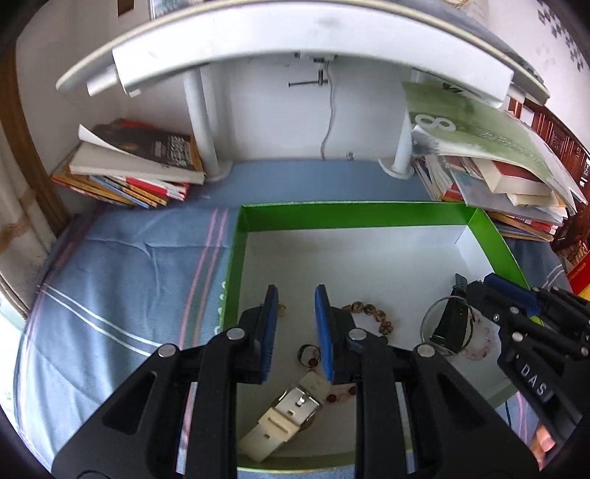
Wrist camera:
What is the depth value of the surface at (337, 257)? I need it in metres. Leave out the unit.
0.232
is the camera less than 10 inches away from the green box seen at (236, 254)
Yep.
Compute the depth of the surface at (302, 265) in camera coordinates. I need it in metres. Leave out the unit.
0.228
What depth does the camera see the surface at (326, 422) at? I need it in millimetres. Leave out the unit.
133
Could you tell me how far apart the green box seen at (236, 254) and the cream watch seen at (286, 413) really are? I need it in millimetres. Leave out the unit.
121
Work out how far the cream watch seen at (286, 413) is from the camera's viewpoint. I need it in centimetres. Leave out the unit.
9.9
